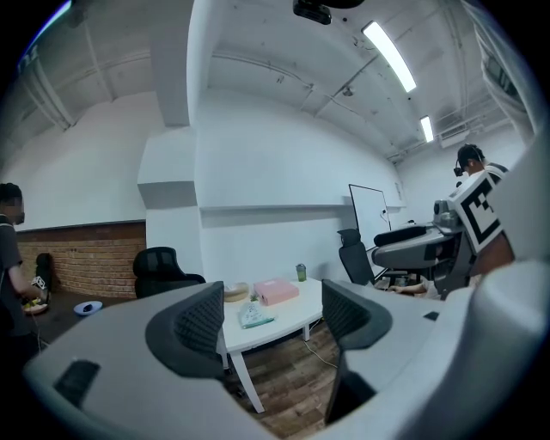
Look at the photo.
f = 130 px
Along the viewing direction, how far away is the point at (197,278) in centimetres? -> 66 centimetres.
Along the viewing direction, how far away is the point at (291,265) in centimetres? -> 132 centimetres.
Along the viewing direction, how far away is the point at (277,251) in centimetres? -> 128 centimetres.
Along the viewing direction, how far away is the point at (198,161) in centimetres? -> 95 centimetres.
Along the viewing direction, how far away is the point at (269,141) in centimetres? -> 130 centimetres.
